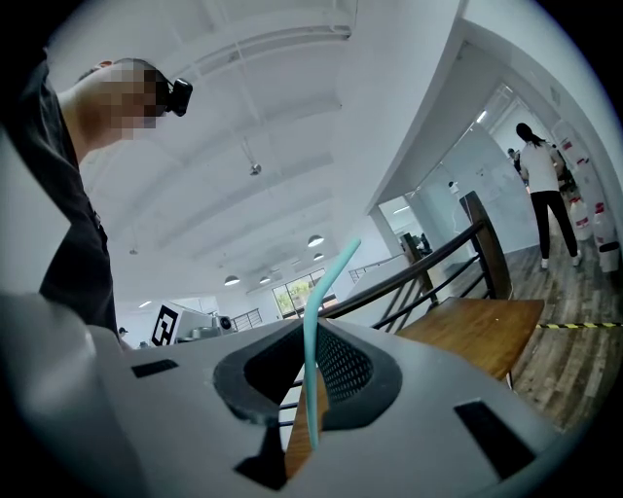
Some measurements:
(1) Find the depth of the surface at (390, 305). Measure in meters. Format: JSON
Solution: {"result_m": 2.22}
(2) Not the pixel distance, the real one: how far is the surface at (340, 145) from the surface at (272, 125)? Measure in meters. Format: JSON
Solution: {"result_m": 1.49}
(3) Which of the two, the surface at (272, 125) or the surface at (340, 183), is further from the camera? Format: JSON
Solution: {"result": "surface at (340, 183)"}
